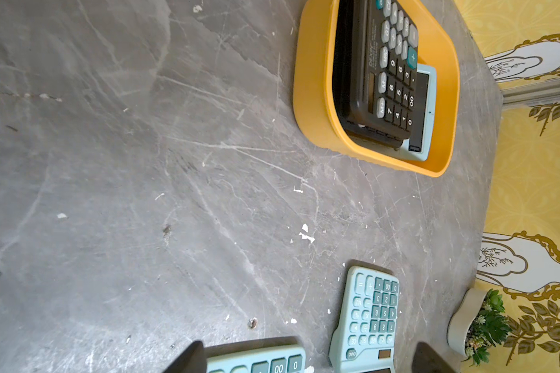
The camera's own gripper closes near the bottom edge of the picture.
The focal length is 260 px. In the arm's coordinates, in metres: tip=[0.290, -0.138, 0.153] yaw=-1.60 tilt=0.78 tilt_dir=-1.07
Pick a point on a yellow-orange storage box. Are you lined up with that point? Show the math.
Yellow-orange storage box: at (313, 101)
Going straight down, the gripper lands at: (182, 261)
Offset right in the picture ≈ 0.097 m
Offset up in the picture ≈ 0.120 m
Picture right, in the arm's axes = (cos(yaw), sin(yaw)) = (cos(-1.60), sin(-1.60)) = (-0.029, -1.000)
Picture up, in the arm's axes = (-sin(yaw), cos(yaw)) = (1.000, -0.029)
Move = offset right × picture right + offset up × picture up = 0.097 × (-0.029, -1.000) + 0.120 × (1.000, -0.029) = (0.117, -0.100) m
Goal = tip + move = (0.290, -0.138) + (0.117, -0.100) = (0.407, -0.238) m
Distance to move = √(0.117² + (-0.100)²) = 0.154 m
Lined up (within 0.02 m)? 0.154 ≥ 0.02, so no
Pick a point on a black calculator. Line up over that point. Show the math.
Black calculator: at (382, 72)
Going straight down, the gripper lands at: (182, 261)
Offset right in the picture ≈ 0.162 m
Offset up in the picture ≈ 0.151 m
Picture right, in the arm's axes = (cos(yaw), sin(yaw)) = (cos(-1.60), sin(-1.60)) = (-0.029, -1.000)
Picture up, in the arm's axes = (-sin(yaw), cos(yaw)) = (1.000, -0.029)
Move = offset right × picture right + offset up × picture up = 0.162 × (-0.029, -1.000) + 0.151 × (1.000, -0.029) = (0.146, -0.166) m
Goal = tip + move = (0.290, -0.138) + (0.146, -0.166) = (0.436, -0.304) m
Distance to move = √(0.146² + (-0.166)²) = 0.221 m
Lined up before the move (within 0.02 m)? 0.221 ≥ 0.02, so no
